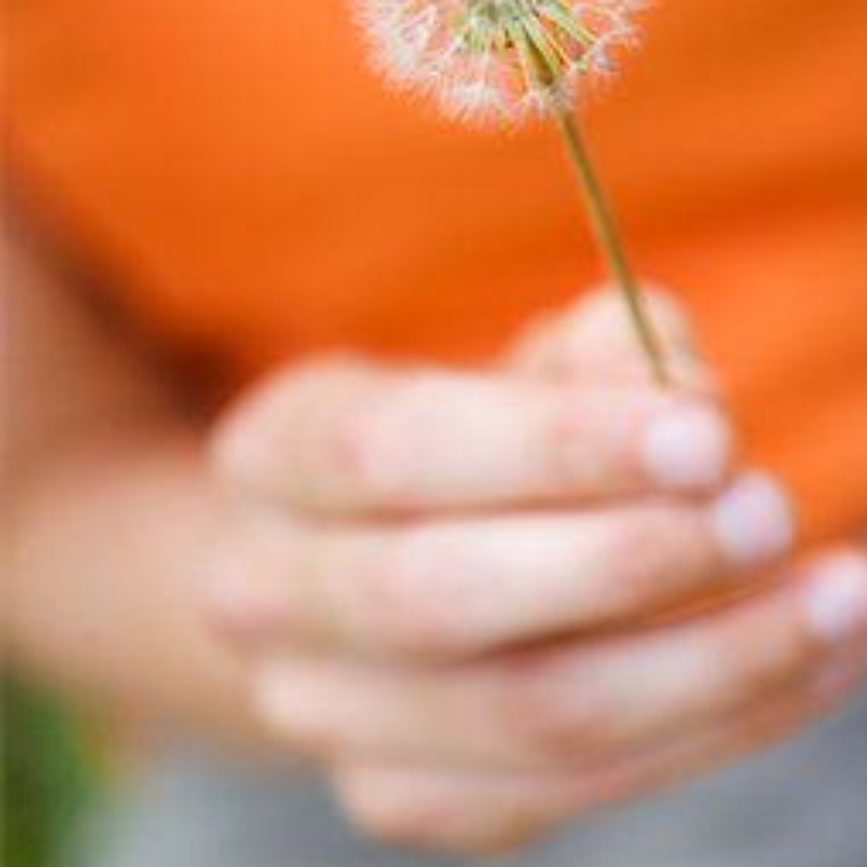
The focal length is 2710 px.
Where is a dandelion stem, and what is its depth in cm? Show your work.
Location: (609, 240)
Edge pixels: (554, 93), (663, 384)
Size in the image = √((663 - 554)² + (384 - 93)²) = 311 px
Actual size ≈ 4.1 cm
Depth = focal length × actual size / size in the image = 2710 × 4.1 / 311 = 35.7 cm
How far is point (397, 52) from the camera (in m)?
0.352
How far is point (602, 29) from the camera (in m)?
0.348
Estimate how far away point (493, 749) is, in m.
0.487
